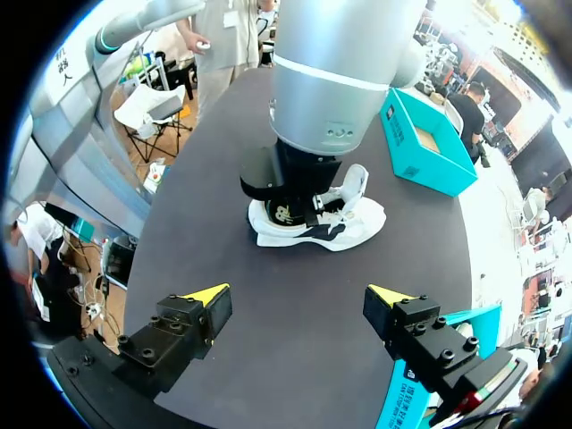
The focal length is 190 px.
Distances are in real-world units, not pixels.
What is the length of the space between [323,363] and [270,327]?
134 mm

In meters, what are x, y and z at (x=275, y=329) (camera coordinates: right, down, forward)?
(-0.044, 0.209, 0.314)

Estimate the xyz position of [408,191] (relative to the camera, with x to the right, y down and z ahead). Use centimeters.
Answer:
(33.0, -8.5, 49.4)

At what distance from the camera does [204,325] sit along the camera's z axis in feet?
0.231

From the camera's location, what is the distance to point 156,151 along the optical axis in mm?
1318

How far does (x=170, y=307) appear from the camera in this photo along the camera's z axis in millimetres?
61

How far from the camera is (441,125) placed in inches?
22.85

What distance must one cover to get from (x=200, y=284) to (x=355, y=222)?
0.330 metres

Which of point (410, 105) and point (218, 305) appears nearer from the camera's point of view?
point (218, 305)

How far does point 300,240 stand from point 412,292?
30.4 cm

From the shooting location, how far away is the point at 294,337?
31.2 centimetres

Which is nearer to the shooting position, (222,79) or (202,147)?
(202,147)

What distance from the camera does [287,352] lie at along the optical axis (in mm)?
297

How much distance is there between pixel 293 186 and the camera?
0.212 metres

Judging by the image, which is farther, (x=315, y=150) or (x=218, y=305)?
(x=315, y=150)

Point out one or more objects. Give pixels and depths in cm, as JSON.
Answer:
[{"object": "teal box", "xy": [430, 143], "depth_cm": 62.5}]

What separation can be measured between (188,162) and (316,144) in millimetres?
443

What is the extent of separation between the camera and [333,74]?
0.086m
